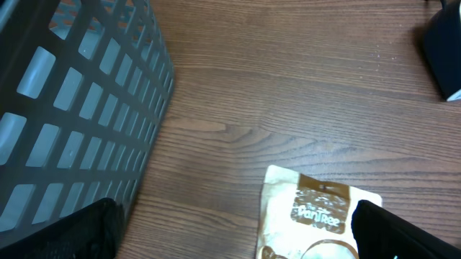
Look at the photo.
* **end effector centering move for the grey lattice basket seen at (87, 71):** 10 cm to the left, then 4 cm up
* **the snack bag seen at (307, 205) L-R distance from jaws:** 10 cm to the right
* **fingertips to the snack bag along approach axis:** 17 cm
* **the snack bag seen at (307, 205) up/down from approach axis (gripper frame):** 16 cm down
